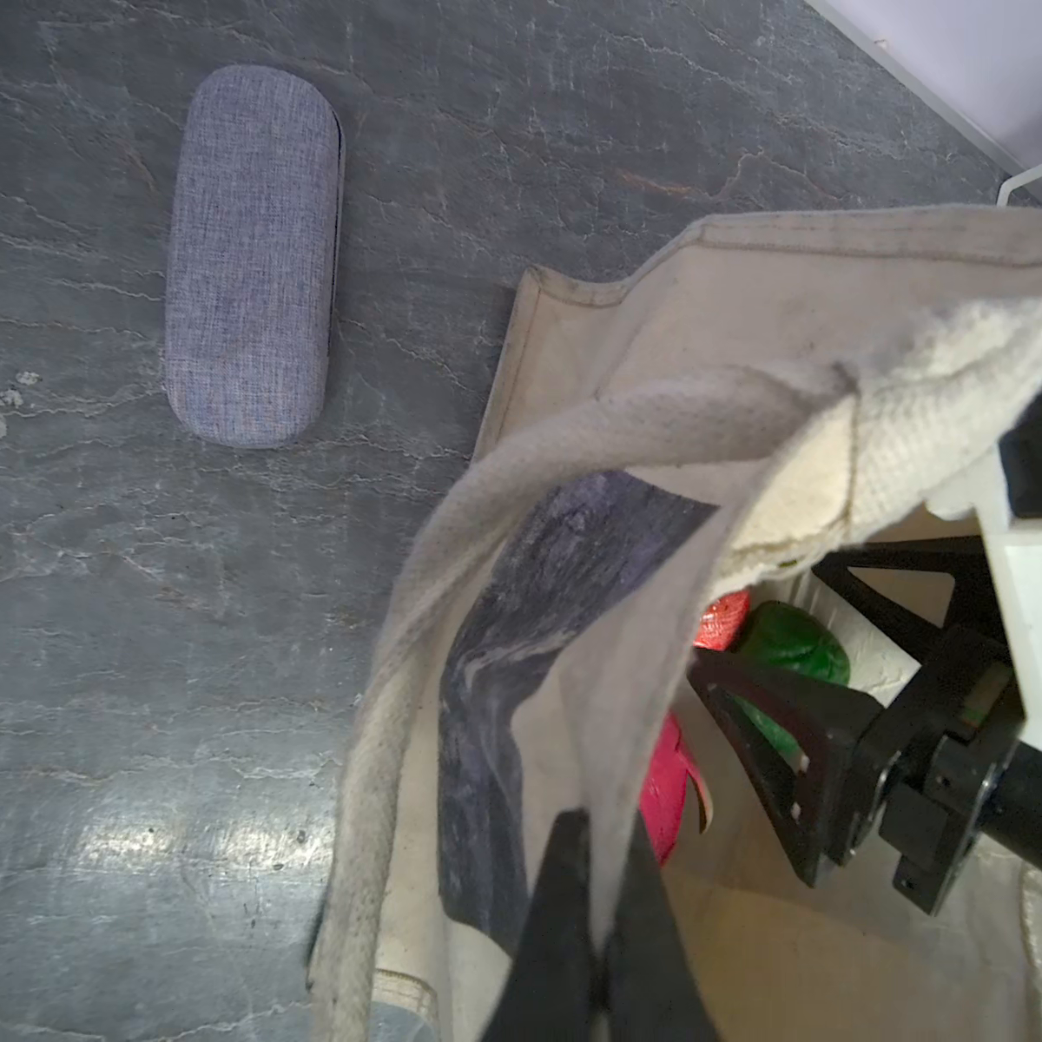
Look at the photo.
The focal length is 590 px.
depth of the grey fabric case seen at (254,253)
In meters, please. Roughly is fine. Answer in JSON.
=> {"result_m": 0.25}
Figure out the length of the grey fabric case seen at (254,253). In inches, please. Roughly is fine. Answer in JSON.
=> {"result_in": 6}
